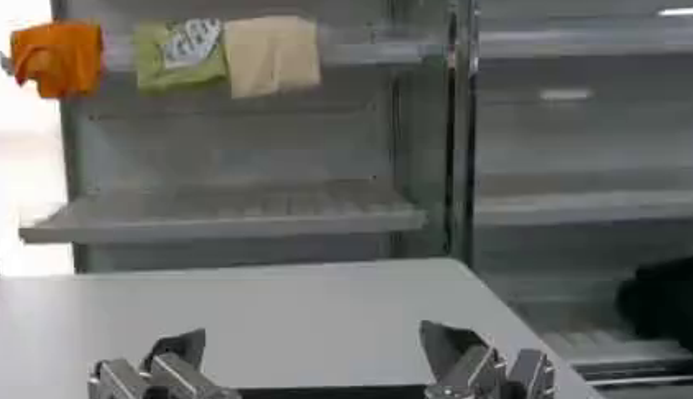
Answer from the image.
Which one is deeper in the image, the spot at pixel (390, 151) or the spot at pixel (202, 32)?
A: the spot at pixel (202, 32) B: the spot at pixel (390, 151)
B
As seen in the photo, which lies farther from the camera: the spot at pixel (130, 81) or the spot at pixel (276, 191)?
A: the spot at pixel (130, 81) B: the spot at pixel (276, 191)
B
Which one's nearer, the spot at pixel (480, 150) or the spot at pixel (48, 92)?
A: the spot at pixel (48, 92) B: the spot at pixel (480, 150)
A
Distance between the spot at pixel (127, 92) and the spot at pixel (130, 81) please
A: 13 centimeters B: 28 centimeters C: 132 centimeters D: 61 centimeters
B
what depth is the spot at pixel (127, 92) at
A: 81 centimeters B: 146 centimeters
B
